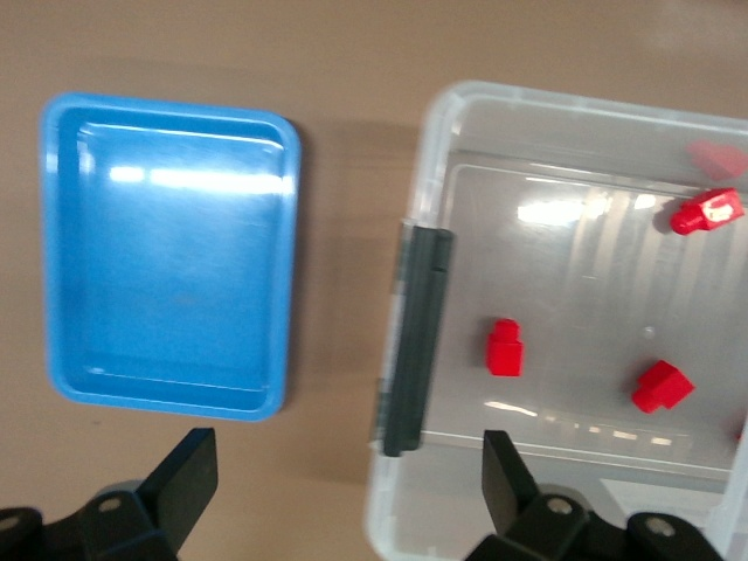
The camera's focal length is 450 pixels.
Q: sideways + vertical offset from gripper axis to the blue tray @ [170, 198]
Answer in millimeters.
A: The gripper should go 216 millimeters to the left and 128 millimeters up.
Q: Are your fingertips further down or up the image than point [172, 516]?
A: The fingertips are further up in the image.
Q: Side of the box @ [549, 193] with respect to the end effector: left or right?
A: That's right.
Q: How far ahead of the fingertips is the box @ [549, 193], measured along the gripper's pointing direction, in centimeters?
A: Roughly 32.9 centimeters ahead of the tips.
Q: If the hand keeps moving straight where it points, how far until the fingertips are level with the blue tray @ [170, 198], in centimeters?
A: About 33.7 centimeters, forward only.
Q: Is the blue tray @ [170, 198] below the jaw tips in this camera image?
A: No.
